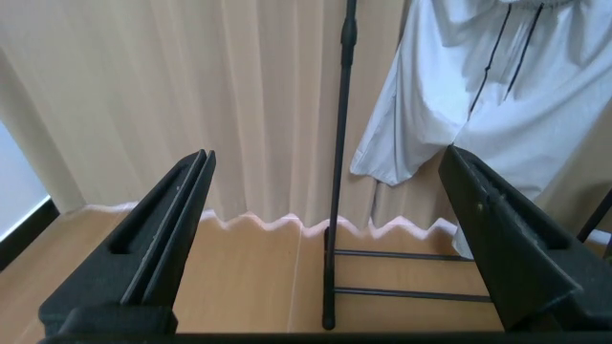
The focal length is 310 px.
Query: Q: distance between point 145,76 and point 284,106?
(a) 27.2 cm
(b) 44.6 cm
Result: b
Query: Is the camera closer to point 444,55 than to point 284,106?
(a) No
(b) Yes
Result: b
Query: How far is point 170,53 from me, looking through this camera?
(a) 158.9 cm
(b) 93.2 cm
Result: b
